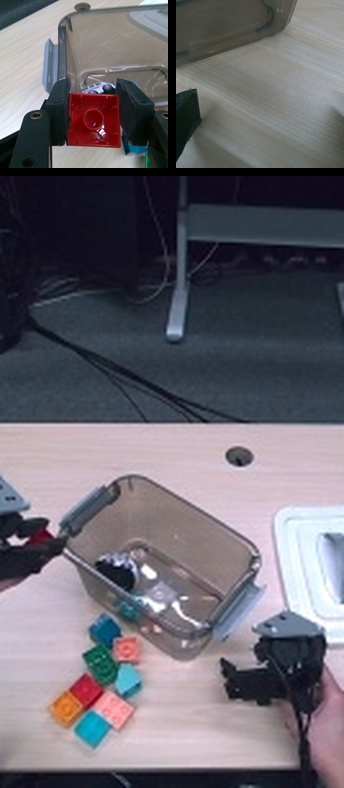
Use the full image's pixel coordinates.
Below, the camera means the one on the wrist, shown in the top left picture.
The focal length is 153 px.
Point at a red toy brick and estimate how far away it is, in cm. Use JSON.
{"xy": [93, 120], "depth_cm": 9.5}
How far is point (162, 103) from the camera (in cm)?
14.7
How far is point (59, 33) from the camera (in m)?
0.209
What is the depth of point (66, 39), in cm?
20.9
